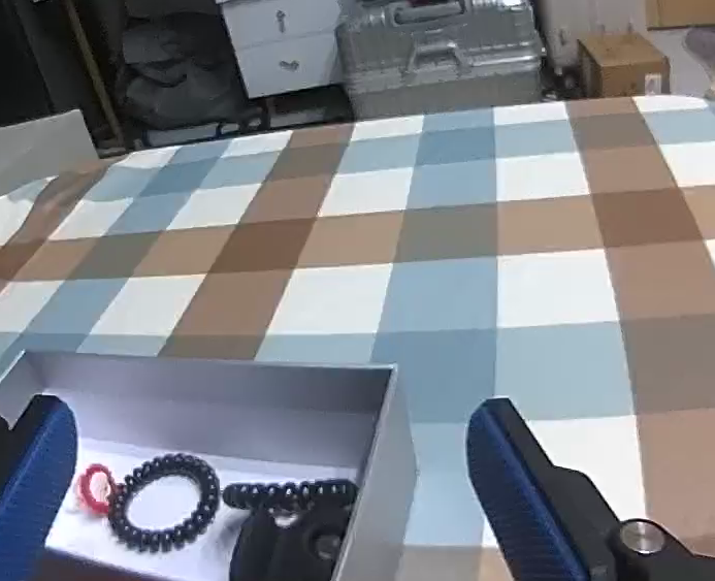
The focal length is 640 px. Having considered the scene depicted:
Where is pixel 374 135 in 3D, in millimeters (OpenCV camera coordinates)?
(16, -135, 546)

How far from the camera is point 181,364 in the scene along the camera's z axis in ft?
0.816

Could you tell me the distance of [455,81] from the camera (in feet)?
4.577

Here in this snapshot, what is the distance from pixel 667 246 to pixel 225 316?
0.266 meters

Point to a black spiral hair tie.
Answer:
(162, 503)

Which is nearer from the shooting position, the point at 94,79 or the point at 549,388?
the point at 549,388

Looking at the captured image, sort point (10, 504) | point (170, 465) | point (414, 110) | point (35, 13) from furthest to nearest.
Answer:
point (35, 13), point (414, 110), point (170, 465), point (10, 504)

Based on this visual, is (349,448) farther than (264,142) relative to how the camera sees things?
No

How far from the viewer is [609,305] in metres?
0.314

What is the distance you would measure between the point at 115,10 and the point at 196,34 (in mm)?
369

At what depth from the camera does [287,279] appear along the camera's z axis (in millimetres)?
396

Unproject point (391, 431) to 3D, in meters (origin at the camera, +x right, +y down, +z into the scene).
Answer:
(0.012, 0.047, 0.210)

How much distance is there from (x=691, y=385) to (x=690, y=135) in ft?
0.848

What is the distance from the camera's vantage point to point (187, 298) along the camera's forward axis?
399 mm

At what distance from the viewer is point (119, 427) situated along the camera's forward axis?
289mm

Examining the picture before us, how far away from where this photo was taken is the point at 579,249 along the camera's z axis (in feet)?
1.171

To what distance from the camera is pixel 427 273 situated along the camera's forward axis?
1.212 feet

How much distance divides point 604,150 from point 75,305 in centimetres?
40.2
